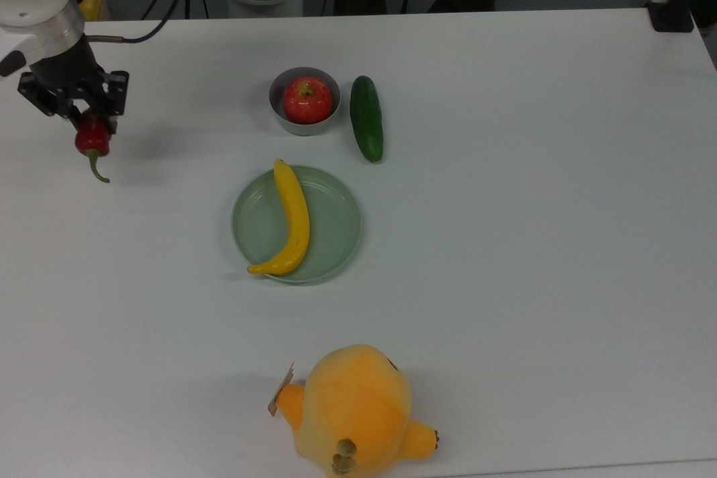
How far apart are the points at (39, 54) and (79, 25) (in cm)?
5.3
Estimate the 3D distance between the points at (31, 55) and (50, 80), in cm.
5.9
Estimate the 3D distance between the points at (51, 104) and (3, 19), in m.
0.19
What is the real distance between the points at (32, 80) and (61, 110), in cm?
5.2
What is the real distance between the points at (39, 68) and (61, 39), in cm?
5.7
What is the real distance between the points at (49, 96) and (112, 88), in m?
0.10
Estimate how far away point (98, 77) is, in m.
0.73
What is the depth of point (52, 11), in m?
0.61
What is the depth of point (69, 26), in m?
0.64
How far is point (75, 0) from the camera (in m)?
0.64
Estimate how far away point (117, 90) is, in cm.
74.4
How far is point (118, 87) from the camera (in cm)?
74.0
